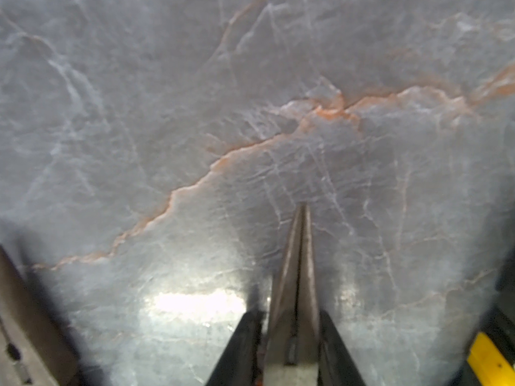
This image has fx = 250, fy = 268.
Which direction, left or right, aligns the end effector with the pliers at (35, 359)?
Left
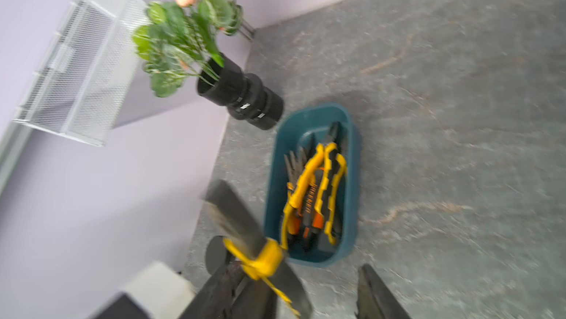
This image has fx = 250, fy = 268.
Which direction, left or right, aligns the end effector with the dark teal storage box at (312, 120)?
Right
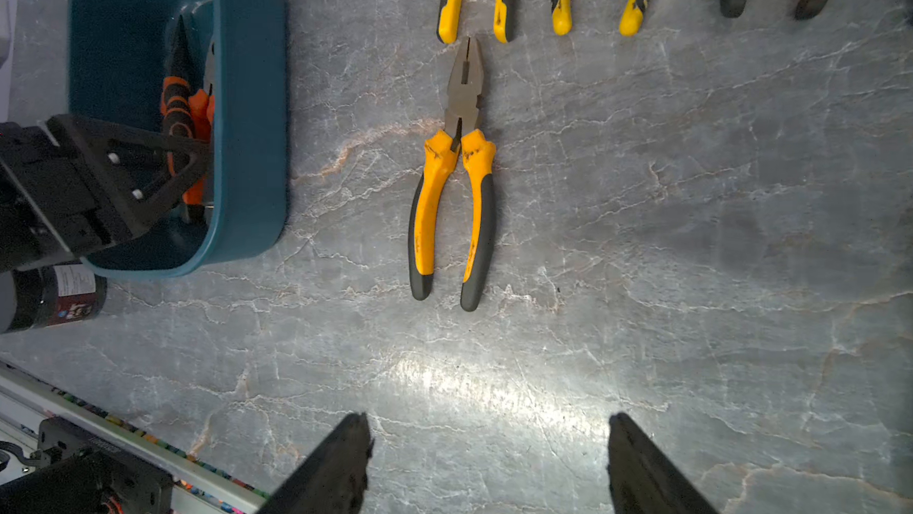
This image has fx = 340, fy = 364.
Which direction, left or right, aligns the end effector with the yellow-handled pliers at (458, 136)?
Left
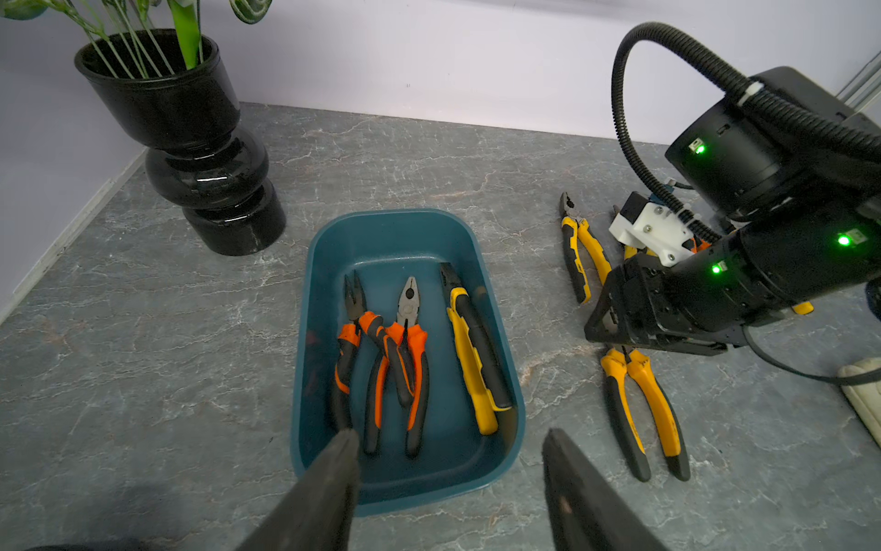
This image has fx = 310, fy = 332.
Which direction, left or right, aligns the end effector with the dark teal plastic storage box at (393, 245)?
Left
